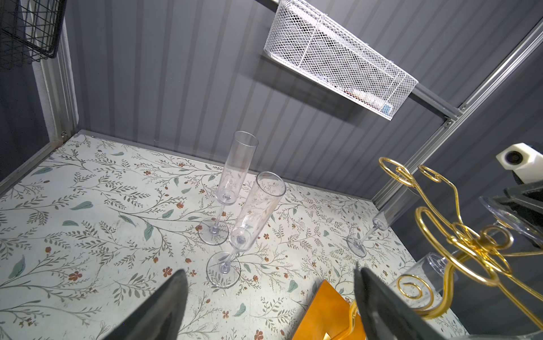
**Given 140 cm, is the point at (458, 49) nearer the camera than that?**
Yes.

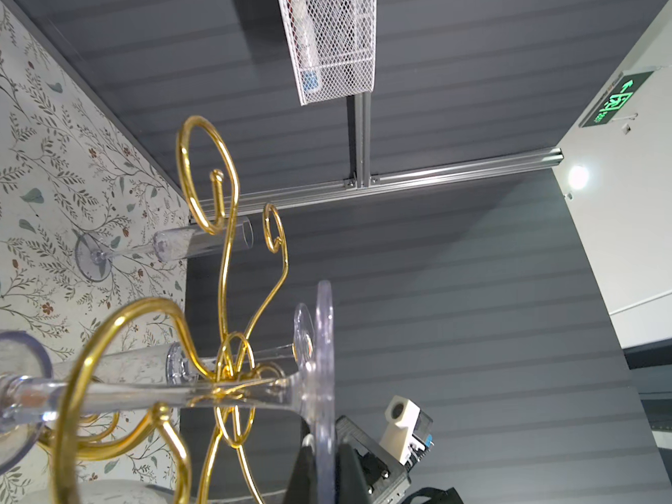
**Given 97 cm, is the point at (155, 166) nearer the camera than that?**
Yes.

